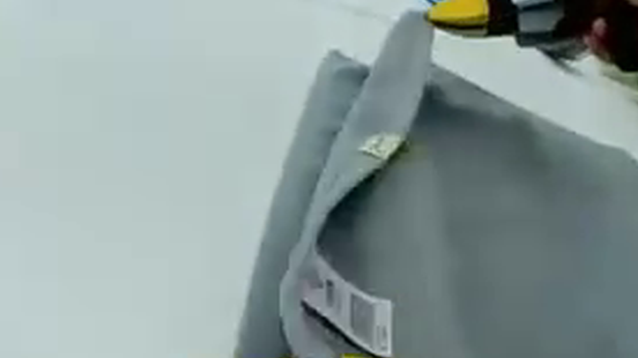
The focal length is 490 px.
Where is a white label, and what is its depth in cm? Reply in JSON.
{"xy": [361, 315], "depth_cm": 18.7}
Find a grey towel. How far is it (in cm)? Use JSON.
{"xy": [530, 269], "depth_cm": 25.1}
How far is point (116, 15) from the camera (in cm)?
35.1
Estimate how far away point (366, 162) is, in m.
0.243
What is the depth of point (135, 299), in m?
0.165
